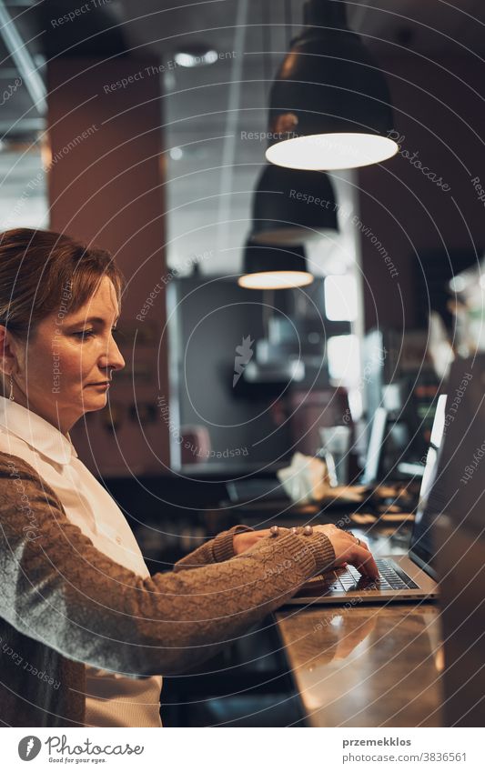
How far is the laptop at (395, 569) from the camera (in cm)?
122.5
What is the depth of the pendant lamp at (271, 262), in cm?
350.4
